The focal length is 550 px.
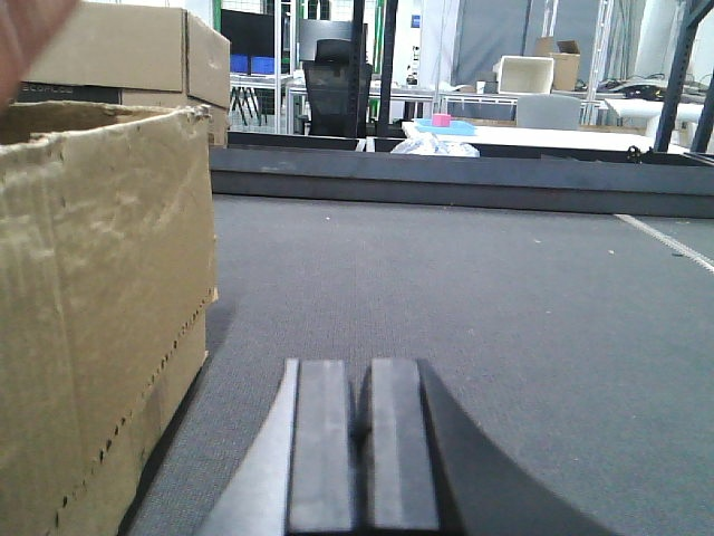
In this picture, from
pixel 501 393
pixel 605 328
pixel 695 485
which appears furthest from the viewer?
pixel 605 328

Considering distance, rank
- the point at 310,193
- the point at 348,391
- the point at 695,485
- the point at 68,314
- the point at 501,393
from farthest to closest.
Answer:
the point at 310,193, the point at 501,393, the point at 695,485, the point at 68,314, the point at 348,391

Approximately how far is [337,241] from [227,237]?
15.7 centimetres

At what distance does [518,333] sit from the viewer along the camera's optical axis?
0.52 metres

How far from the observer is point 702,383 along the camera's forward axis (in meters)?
0.44

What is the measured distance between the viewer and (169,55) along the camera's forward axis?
35.23 inches

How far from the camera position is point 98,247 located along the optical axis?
22.8 cm

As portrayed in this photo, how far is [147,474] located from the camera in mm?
327

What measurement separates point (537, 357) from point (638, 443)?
0.388ft

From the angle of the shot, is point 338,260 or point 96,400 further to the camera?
point 338,260

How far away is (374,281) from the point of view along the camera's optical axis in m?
0.62

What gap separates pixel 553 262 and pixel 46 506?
62.3 centimetres

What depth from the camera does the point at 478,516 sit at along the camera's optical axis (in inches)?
2.61

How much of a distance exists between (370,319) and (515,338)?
0.448 feet

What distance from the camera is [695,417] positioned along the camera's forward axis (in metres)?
0.40

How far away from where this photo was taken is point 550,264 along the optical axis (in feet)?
2.29

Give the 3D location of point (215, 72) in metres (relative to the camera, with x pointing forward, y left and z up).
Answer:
(1.022, 0.258, 0.329)

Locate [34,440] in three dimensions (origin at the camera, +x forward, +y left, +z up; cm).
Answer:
(19.5, 11.3, -6.7)

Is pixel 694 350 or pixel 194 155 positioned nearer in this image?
pixel 194 155

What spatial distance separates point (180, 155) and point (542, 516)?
1.007 ft

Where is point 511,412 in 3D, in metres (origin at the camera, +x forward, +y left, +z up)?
(0.411, -0.116, -0.121)

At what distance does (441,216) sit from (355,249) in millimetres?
222

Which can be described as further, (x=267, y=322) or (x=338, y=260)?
(x=338, y=260)
